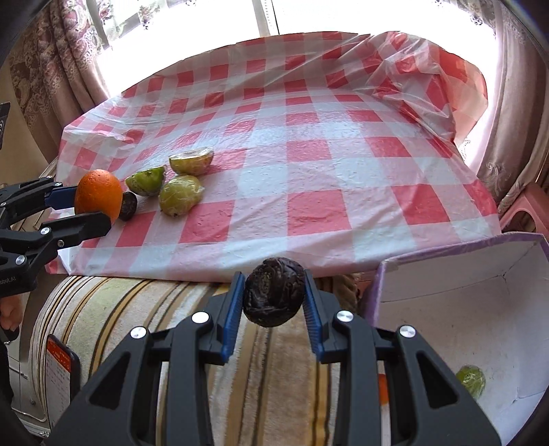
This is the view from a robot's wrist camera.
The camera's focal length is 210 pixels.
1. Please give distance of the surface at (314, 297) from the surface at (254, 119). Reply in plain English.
In the real scene, the surface at (314, 297) and the surface at (254, 119) are separated by 37.1 centimetres, point to point.
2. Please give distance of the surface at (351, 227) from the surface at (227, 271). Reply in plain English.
In the real scene, the surface at (351, 227) and the surface at (227, 271) are separated by 11.3 centimetres, point to point.
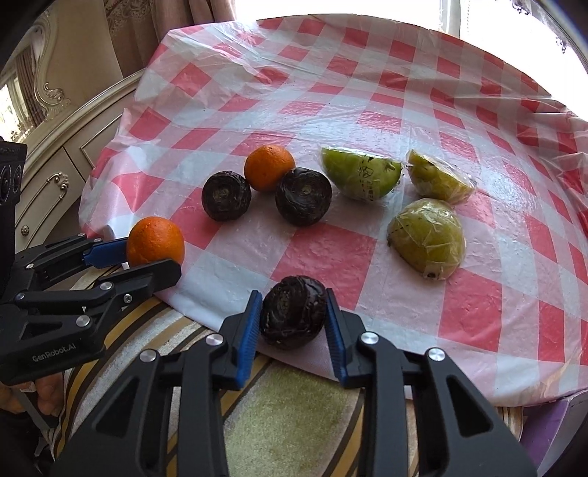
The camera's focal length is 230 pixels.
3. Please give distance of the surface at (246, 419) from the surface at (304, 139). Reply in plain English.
In the real scene, the surface at (246, 419) and the surface at (304, 139) are separated by 25.1 centimetres, point to point.
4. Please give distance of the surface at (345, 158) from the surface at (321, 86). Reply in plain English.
In the real scene, the surface at (345, 158) and the surface at (321, 86) are separated by 32.6 centimetres, point to point.
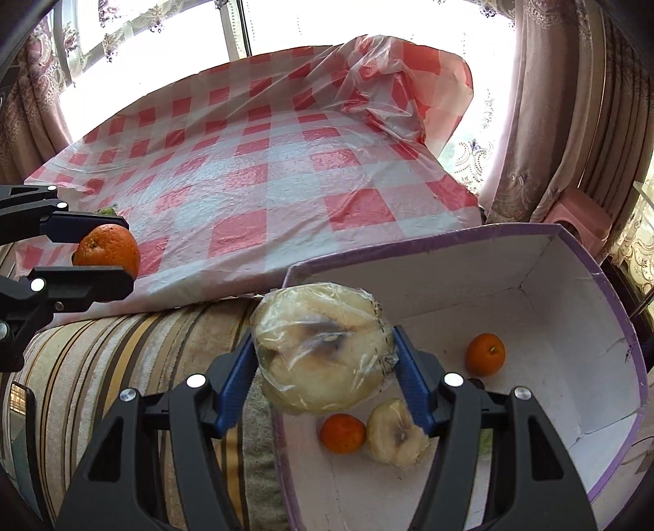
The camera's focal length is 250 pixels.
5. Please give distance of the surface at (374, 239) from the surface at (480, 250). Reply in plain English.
In the real scene, the surface at (374, 239) and the surface at (480, 250) are separated by 10.7 centimetres, point to point.
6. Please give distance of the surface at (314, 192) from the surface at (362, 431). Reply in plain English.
In the real scene, the surface at (314, 192) and the surface at (362, 431) are separated by 22.9 centimetres, point to point.
